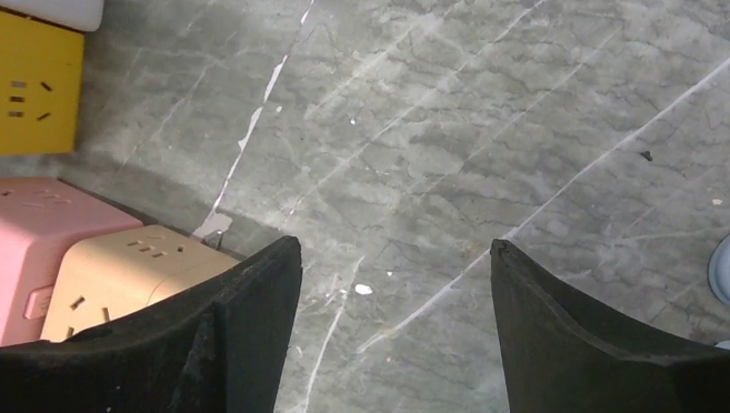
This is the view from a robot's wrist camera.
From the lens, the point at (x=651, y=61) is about 204 millimeters away.
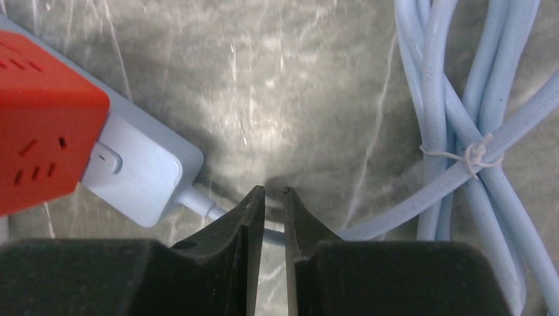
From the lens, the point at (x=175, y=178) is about 135 millimeters away.
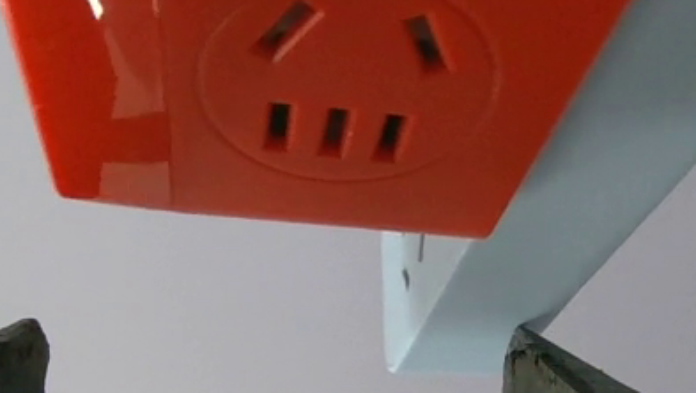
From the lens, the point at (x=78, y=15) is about 73 millimeters away.
